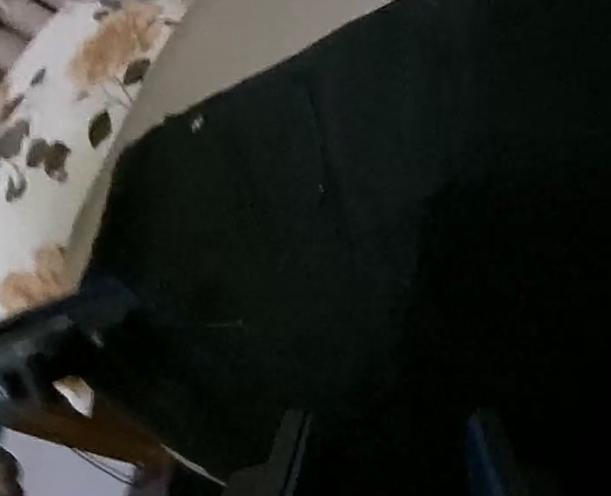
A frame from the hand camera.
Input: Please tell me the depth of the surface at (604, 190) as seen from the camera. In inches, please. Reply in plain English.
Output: It's about 4.4 inches away.
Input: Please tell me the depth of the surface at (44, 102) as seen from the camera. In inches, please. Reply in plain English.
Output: It's about 29.7 inches away.
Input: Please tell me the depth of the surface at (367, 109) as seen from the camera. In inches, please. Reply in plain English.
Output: It's about 7.8 inches away.
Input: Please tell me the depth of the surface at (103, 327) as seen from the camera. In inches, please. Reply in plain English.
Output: It's about 7.3 inches away.
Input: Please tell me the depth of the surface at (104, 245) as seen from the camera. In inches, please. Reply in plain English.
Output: It's about 13.6 inches away.
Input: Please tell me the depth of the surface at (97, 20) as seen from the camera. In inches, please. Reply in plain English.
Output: It's about 31.9 inches away.
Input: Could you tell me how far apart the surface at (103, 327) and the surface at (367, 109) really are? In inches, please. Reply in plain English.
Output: They're about 4.9 inches apart.
